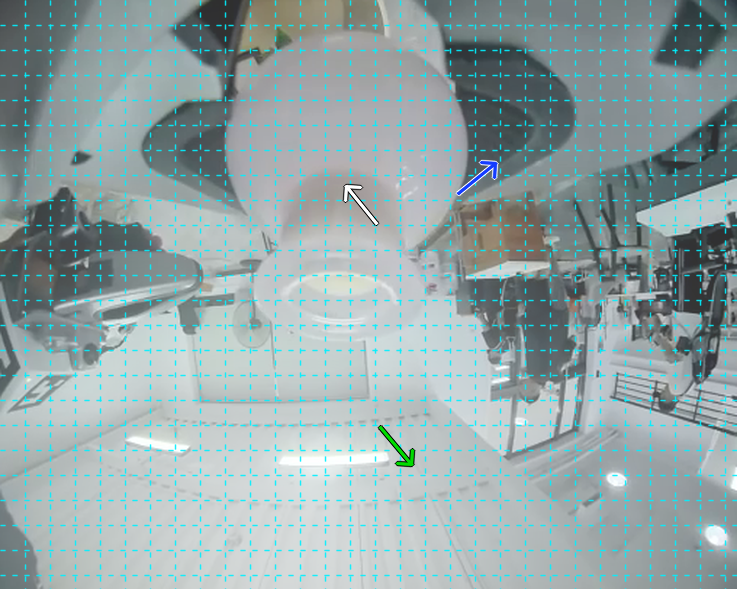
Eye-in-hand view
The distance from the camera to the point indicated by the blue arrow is 0.06 m.
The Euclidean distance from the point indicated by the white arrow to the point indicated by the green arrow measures 2.97 m.
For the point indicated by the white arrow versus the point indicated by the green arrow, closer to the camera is the point indicated by the white arrow.
